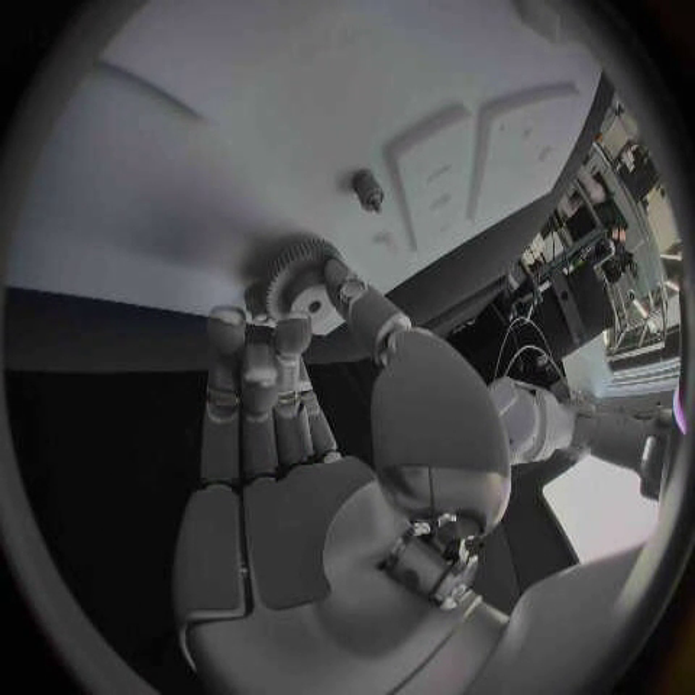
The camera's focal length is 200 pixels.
How far off is the short peg at [365, 190] from whoever took this picture, in cm? Tell me briefly. Answer: Depth: 9.0 cm.
How far off is the board at [288, 132] from whoever took this picture, in cm? Tell me briefly. Answer: Depth: 6.1 cm.
How far off is point [419, 170] from whoever took this picture, in cm? Tell me briefly. Answer: Depth: 9.2 cm.
How far off is point [268, 236] from whoever took this picture, in cm? Tell me briefly. Answer: Depth: 10.6 cm.
How far off is the small toothed gear at [296, 277] from whoever took this picture, in cm? Tell me briefly. Answer: Depth: 12.6 cm.
How far off is point [230, 248] from whoever took this picture, in cm? Tell me briefly. Answer: Depth: 9.9 cm.
Work out which of point [287, 241] and point [188, 199] is closer to the camera. Tell me briefly. Answer: Closer: point [188, 199]
